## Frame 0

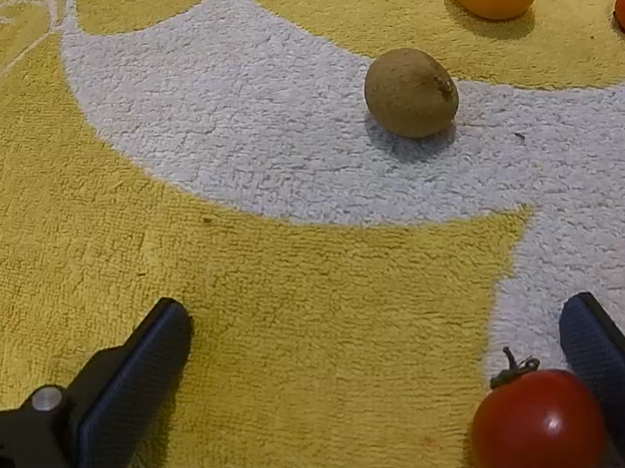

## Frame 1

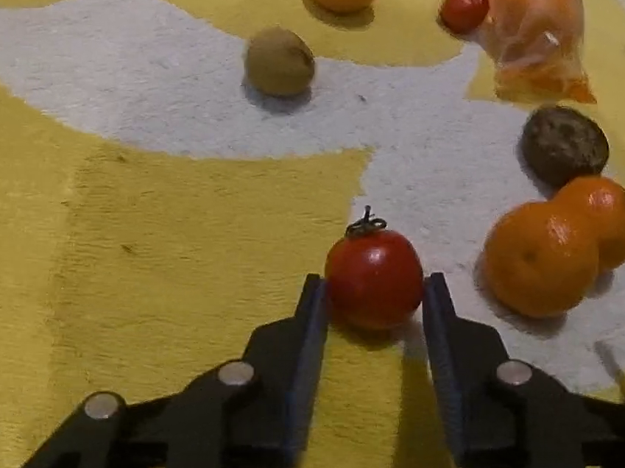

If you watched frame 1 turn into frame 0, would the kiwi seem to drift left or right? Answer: Right.
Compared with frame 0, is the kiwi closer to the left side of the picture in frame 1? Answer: Yes.
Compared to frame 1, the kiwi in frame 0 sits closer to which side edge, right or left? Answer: Right.
